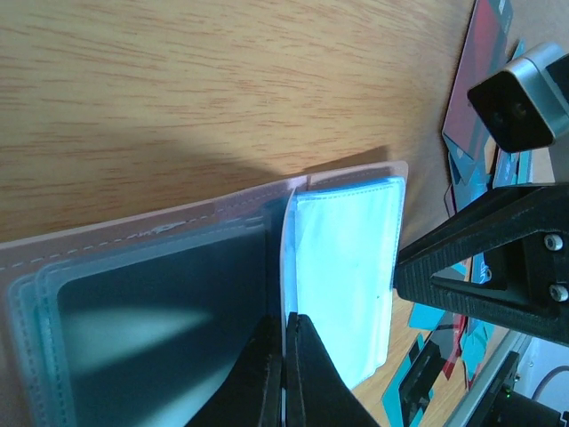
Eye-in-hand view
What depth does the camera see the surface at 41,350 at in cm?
7.2
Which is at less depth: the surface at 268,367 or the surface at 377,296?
surface at 268,367
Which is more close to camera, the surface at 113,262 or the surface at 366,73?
surface at 113,262
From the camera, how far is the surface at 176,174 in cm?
9.0
